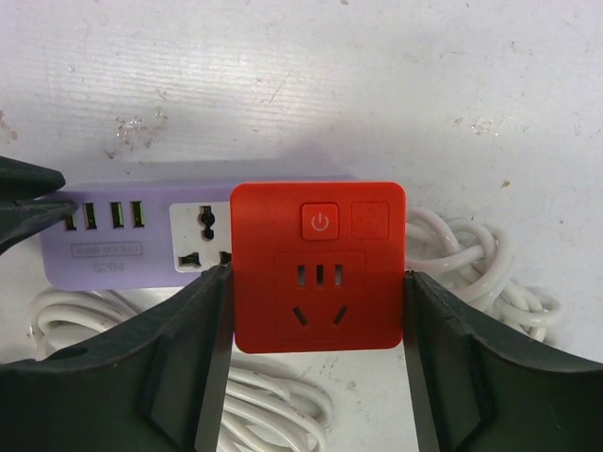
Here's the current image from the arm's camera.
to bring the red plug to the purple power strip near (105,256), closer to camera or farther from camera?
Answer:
Farther.
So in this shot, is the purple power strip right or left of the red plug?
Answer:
Left.
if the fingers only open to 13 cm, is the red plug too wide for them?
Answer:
No.
